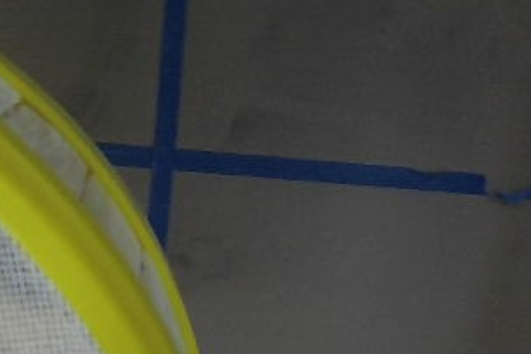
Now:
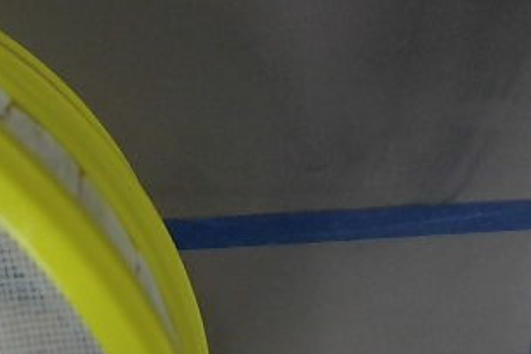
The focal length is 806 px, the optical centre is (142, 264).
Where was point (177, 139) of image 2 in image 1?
out of view
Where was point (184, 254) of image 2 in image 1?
out of view
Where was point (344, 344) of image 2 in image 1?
hidden
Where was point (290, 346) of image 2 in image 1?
out of view
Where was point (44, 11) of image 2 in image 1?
out of view
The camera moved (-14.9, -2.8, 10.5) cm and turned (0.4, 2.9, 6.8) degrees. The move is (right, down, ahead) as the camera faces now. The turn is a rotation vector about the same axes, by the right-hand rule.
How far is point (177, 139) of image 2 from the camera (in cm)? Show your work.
In image 1: out of view, so can't triangulate
Estimated depth ≈ 23.5 cm
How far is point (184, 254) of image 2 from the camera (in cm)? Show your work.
In image 1: out of view, so can't triangulate
Estimated depth ≈ 24.4 cm
